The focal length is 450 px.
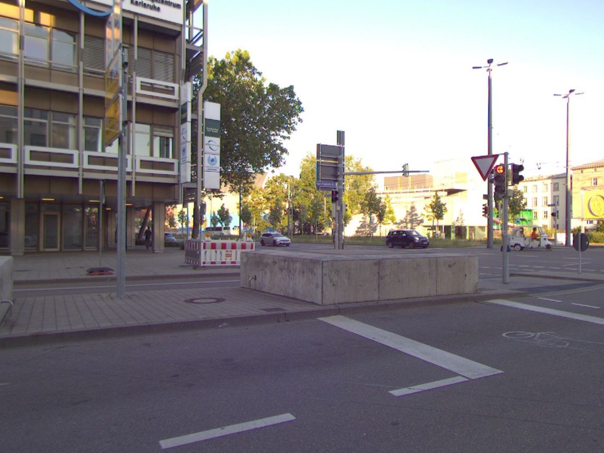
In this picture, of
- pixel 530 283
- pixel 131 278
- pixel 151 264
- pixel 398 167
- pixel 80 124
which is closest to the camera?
pixel 530 283

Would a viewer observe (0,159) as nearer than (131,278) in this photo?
No

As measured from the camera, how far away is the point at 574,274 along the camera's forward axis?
44.0ft

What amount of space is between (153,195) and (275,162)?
37.2 ft

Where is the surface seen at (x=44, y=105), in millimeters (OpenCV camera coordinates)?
(-12701, -5751, 22317)

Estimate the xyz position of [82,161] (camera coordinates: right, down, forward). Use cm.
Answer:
(-1080, -307, 2229)

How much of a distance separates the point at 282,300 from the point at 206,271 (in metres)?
8.48

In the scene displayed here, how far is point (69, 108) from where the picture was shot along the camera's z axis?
22901 millimetres

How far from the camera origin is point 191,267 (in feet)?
53.3

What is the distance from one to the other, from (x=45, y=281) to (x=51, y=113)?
46.6 ft

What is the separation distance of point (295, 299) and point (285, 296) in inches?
16.8

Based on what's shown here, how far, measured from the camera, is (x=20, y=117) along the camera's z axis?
24.4 m

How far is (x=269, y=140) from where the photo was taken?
34.5 meters

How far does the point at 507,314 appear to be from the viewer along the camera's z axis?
24.5ft

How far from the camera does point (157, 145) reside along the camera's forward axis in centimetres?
2835

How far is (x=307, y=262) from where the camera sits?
313 inches

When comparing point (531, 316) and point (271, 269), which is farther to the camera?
point (271, 269)

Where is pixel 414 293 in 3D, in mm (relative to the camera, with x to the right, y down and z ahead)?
(2161, 1237, 8671)

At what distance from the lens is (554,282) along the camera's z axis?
11.6 metres

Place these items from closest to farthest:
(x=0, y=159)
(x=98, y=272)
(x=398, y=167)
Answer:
(x=98, y=272)
(x=0, y=159)
(x=398, y=167)

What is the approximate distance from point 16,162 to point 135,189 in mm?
5664

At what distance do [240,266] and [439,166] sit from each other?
7348cm

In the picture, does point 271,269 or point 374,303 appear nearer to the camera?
point 374,303
